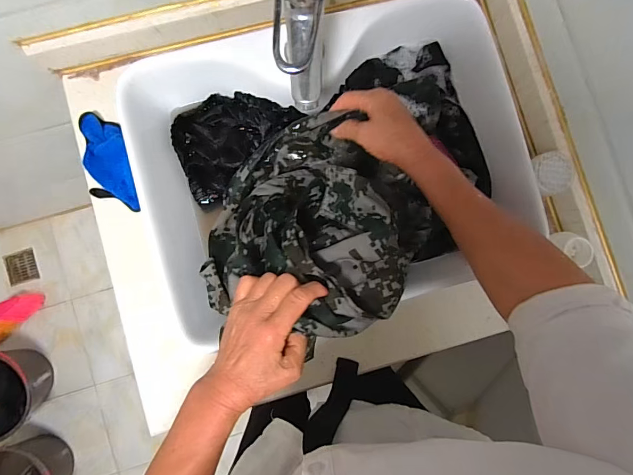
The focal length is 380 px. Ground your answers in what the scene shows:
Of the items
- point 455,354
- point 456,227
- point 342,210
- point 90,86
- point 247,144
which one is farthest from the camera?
point 455,354

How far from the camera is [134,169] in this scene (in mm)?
460

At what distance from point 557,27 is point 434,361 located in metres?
0.93

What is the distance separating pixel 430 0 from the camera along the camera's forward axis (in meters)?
0.49

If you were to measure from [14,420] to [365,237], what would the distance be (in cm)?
125.1

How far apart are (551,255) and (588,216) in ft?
0.89

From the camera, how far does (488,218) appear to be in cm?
37.6

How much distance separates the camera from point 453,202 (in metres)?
0.40

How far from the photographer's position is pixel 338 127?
464 millimetres

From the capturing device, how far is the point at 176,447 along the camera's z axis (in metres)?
0.35

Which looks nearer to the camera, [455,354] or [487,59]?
[487,59]

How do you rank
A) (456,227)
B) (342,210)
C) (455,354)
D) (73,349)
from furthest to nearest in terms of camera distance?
(73,349), (455,354), (342,210), (456,227)

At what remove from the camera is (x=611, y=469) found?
0.701 ft

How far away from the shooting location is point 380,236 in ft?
1.35

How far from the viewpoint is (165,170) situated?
0.49 m

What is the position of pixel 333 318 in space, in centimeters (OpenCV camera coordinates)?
(1.8, 8.6, 41.1)

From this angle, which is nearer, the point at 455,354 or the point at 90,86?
the point at 90,86

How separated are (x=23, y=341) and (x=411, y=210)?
1.44m

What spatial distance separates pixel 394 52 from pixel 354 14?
9.2 cm

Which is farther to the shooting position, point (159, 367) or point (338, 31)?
point (159, 367)

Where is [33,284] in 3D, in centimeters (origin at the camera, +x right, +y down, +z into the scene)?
(-97.2, 16.1, 131.5)

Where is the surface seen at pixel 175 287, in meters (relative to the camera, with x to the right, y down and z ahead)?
(-0.169, 0.060, 0.459)

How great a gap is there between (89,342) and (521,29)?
4.868ft
